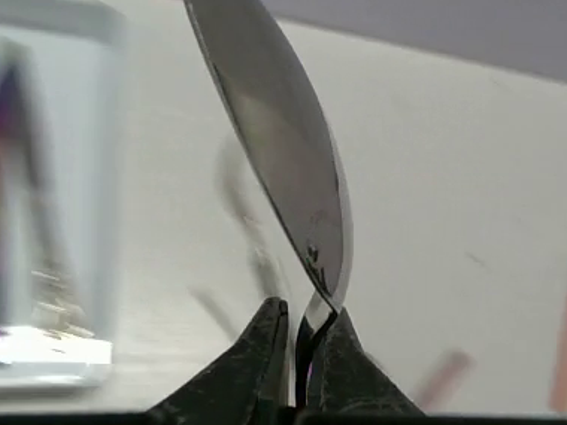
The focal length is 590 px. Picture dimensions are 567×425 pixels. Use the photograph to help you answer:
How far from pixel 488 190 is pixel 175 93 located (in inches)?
11.93

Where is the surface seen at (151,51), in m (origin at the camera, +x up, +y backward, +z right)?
(0.127, -0.480, -0.103)

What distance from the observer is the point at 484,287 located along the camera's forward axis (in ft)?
1.69

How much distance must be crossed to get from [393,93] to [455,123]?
72 millimetres

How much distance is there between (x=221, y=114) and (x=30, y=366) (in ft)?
0.77

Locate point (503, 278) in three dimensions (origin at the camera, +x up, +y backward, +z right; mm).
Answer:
(-61, -525, 204)

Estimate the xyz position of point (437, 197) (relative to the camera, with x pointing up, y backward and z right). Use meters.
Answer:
(0.013, -0.530, 0.142)

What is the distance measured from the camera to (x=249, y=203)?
0.46 m

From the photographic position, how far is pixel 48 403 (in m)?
0.37

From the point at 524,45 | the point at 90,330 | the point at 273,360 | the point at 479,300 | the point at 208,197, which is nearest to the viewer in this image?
the point at 273,360

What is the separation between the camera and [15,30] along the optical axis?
44.4 cm

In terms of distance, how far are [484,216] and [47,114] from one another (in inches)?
14.97

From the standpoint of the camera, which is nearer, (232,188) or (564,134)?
(232,188)

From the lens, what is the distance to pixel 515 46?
617mm

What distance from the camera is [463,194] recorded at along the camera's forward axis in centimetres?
54.3

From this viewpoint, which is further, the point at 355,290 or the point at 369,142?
the point at 369,142

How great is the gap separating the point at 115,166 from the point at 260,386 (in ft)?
1.22

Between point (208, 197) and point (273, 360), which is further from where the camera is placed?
point (208, 197)

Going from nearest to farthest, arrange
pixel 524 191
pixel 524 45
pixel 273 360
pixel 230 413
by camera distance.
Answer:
pixel 230 413 → pixel 273 360 → pixel 524 191 → pixel 524 45

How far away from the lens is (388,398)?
8.3cm

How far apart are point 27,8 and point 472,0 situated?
0.38 meters

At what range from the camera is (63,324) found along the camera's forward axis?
1.259ft

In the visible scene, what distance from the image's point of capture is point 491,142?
0.58m
